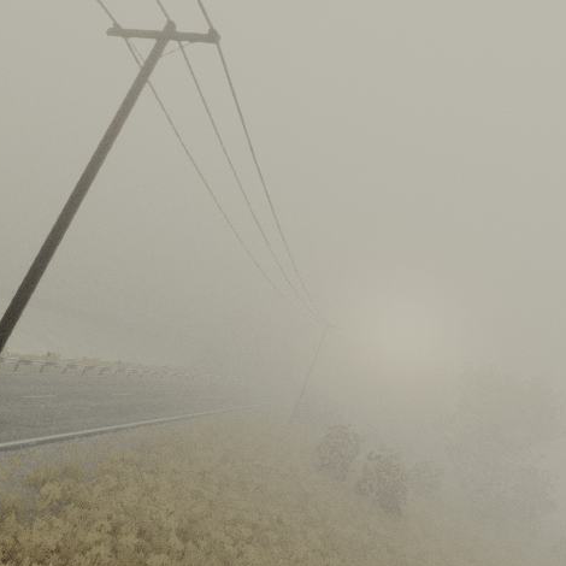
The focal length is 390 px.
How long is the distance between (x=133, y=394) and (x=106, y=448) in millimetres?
10666

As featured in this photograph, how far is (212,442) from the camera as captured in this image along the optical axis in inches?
988

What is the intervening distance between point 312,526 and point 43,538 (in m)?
13.1

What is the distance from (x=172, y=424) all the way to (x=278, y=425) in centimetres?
1670

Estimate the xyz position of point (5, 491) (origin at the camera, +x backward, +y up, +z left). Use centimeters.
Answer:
(-1138, -619, 832)

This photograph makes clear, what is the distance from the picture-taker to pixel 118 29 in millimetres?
7872

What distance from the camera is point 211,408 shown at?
114 feet

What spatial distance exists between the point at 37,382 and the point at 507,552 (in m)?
32.9

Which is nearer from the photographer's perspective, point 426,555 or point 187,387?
point 426,555

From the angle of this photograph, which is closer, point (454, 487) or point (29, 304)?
point (454, 487)

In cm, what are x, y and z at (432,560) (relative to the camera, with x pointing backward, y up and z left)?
(-2080, -1344, -715)

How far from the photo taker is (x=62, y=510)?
11.8 m

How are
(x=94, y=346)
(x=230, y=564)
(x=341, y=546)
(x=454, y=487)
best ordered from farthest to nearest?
(x=454, y=487), (x=94, y=346), (x=341, y=546), (x=230, y=564)

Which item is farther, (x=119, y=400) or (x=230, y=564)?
(x=119, y=400)

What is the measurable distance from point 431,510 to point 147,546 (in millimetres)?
26522

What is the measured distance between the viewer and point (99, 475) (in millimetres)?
14656

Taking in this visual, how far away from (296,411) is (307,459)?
60.2ft

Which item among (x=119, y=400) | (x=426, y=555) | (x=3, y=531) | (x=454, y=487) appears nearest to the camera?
(x=3, y=531)
